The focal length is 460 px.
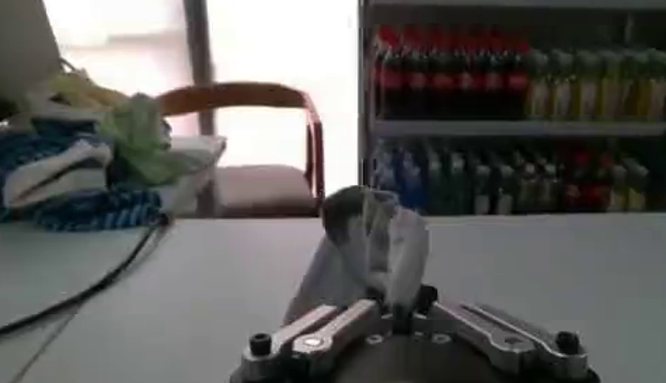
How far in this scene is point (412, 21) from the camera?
1502mm

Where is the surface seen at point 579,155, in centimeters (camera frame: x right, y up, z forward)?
(78.3, 11.5, 140.2)

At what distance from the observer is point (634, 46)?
1.33 metres

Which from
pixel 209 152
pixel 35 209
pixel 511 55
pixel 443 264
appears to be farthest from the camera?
pixel 511 55

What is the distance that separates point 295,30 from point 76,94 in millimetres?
1142

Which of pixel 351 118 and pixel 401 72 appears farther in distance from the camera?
pixel 351 118

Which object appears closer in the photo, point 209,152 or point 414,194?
point 209,152

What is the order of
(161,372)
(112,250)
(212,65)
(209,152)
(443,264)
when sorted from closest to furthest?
(161,372), (443,264), (112,250), (209,152), (212,65)

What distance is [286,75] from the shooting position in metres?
1.88

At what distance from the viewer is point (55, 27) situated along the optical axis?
1.85 m

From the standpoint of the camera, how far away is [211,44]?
1.86 metres

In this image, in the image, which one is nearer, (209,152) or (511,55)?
(209,152)

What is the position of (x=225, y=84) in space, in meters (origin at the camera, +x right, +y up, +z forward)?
(-0.390, 0.389, 1.716)

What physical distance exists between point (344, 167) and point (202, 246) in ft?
4.78

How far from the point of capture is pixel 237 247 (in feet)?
1.91

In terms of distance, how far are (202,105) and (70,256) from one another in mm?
1187

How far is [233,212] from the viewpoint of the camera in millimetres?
1400

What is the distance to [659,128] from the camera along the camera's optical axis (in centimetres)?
128.5

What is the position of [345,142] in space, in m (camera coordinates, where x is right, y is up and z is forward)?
(0.057, 0.209, 1.968)

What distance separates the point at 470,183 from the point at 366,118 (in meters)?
0.37

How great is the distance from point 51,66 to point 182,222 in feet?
1.76

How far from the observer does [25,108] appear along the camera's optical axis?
2.534ft

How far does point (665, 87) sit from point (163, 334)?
146.0 centimetres
